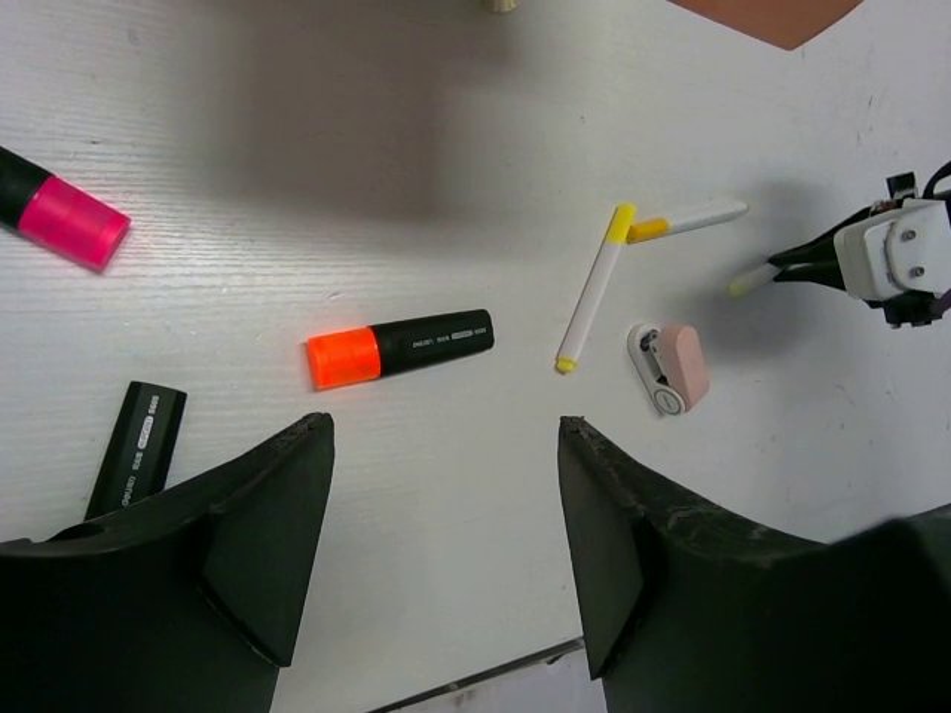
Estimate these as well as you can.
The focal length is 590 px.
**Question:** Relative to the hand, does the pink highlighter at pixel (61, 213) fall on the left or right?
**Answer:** left

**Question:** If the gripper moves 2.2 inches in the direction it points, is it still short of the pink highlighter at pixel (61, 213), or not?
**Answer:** yes

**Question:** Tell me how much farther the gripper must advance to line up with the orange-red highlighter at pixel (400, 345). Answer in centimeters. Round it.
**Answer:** 12 centimeters

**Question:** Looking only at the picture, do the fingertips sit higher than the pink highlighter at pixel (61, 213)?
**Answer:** no

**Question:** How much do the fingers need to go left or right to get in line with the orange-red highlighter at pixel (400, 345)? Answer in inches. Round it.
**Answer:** left by 1 inch

